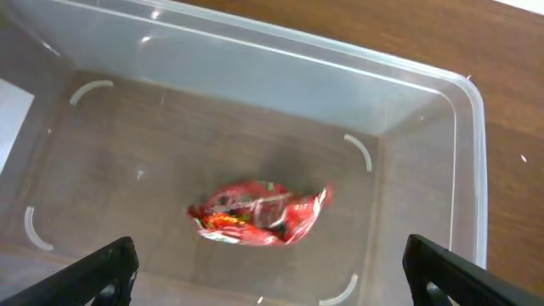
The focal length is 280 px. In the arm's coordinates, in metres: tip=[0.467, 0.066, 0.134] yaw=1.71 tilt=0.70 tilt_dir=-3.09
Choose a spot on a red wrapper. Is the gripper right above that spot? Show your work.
Red wrapper: pixel (256, 213)
Going straight down, the gripper lands at: (260, 236)
Offset right in the picture ≈ -0.003 m
Offset up in the picture ≈ 0.016 m
Picture right, in the arm's axes = (cos(yaw), sin(yaw)) = (cos(1.71), sin(1.71)) = (-0.139, 0.990)
Picture up, in the arm's axes = (-sin(yaw), cos(yaw)) = (-0.990, -0.139)
Move = offset right · picture right + offset up · picture up = -0.003 · (-0.139, 0.990) + 0.016 · (-0.990, -0.139) = (-0.015, -0.005) m
New position = tip + move = (0.467, 0.066) + (-0.015, -0.005) = (0.452, 0.061) m
Distance to move = √((-0.015)² + (-0.005)²) = 0.016 m
Lined up (within 0.02 m)? 0.016 < 0.02, so yes
